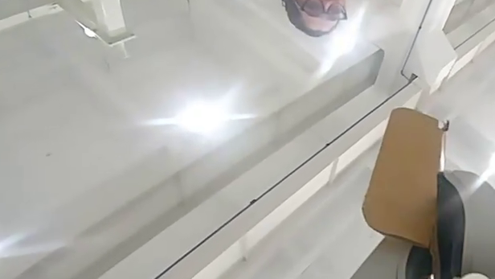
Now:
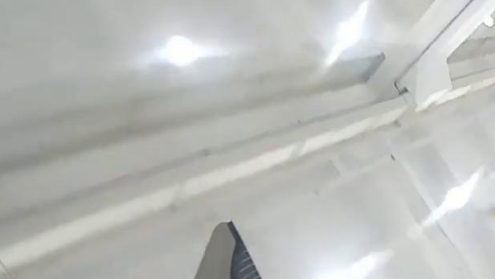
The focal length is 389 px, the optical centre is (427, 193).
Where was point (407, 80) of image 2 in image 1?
[412, 66]
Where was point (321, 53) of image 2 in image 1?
[323, 70]
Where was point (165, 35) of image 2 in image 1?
[179, 108]
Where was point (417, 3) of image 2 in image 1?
out of view
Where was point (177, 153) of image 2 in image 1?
[227, 210]
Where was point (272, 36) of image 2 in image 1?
[272, 72]
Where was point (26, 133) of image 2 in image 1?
[95, 239]
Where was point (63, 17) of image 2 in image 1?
[88, 127]
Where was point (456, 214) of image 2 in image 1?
out of view
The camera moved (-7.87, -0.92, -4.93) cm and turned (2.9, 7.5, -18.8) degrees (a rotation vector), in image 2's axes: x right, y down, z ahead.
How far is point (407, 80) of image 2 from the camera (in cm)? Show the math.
Same point in image 1: (412, 66)
Lens distortion: small
With the camera's turn undone = (412, 66) rotated by (-2.9, -7.5, 18.8) degrees = (400, 80)
Parallax in x = 400 - 407 = -7 px, too small to triangulate
Depth ≈ 488.8 cm
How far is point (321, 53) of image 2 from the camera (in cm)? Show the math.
Same point in image 1: (323, 70)
Lens distortion: small
With the camera's turn undone = (323, 70) rotated by (-2.9, -7.5, 18.8) degrees = (313, 51)
Parallax in x = 313 - 321 = -8 px, too small to triangulate
Depth ≈ 458.2 cm
